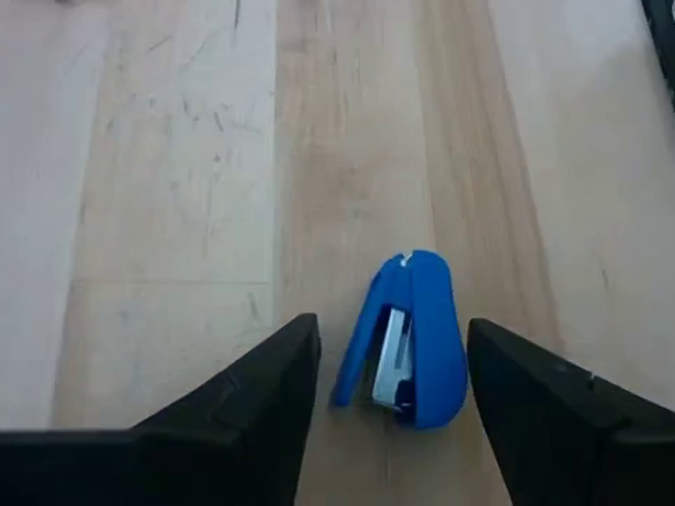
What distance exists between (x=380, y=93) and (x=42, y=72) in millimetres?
91

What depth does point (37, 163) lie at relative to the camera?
4.39 inches

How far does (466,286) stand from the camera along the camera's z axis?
4.91 inches

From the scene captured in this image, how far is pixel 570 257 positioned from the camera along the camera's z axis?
134 mm

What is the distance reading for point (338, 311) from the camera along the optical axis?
0.379ft

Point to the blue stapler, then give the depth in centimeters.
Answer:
[404, 338], 10.5 centimeters

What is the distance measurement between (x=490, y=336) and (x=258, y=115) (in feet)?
0.277

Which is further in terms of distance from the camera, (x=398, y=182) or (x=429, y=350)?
(x=398, y=182)

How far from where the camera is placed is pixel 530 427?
0.245 feet

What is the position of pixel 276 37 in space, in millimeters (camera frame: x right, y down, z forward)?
(-18, -64, 136)

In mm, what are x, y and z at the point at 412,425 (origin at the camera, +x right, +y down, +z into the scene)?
(17, 39, 101)

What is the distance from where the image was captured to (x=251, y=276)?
0.114m

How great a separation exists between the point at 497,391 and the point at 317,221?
61mm

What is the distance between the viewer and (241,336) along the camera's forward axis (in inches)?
4.30

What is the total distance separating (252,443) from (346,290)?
6.0 cm

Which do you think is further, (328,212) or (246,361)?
(328,212)

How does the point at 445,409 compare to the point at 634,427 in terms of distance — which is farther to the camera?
the point at 445,409

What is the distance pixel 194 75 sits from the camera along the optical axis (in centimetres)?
12.7
